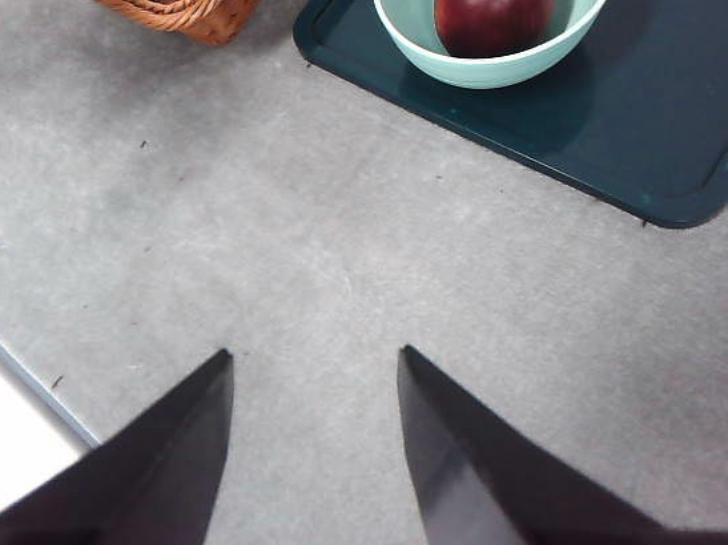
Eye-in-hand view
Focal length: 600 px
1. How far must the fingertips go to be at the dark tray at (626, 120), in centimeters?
26 centimeters
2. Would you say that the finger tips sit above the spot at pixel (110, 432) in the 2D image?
yes
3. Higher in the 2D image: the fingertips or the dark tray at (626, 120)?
the dark tray at (626, 120)
